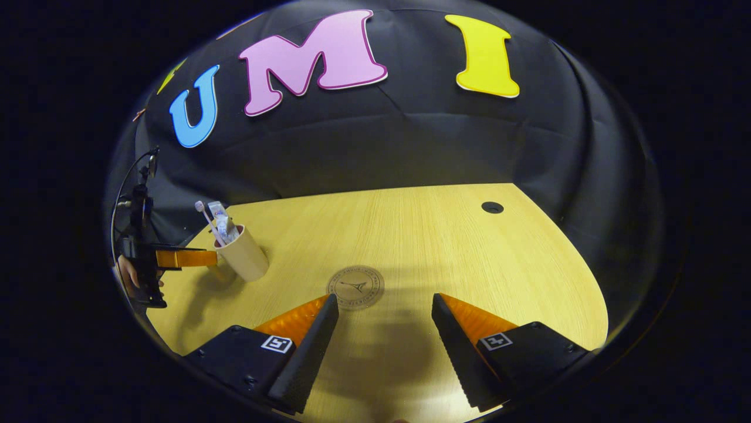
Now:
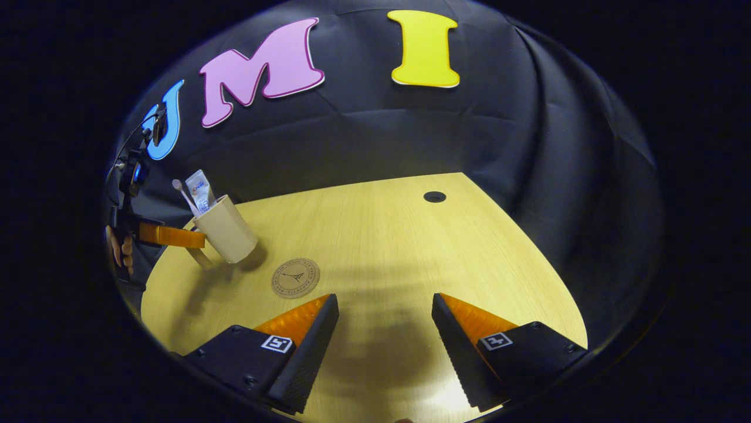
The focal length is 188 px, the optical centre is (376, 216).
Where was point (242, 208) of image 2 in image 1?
[284, 205]
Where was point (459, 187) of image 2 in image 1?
[512, 198]
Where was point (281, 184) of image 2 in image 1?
[330, 181]
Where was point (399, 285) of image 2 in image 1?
[465, 297]
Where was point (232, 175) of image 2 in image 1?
[276, 169]
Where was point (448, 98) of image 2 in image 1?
[507, 108]
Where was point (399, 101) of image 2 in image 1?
[461, 106]
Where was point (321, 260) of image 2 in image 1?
[380, 267]
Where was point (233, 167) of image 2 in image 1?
[278, 159]
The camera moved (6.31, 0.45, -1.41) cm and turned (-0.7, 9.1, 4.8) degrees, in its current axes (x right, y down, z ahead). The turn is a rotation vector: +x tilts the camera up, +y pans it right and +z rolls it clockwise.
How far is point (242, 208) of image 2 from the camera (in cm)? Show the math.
Match in image 1: (284, 205)
Lens distortion: too large to triangulate
Depth ~ 52.3 cm
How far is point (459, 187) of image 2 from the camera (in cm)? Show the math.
Match in image 1: (512, 198)
Lens distortion: too large to triangulate
Depth ~ 45.7 cm
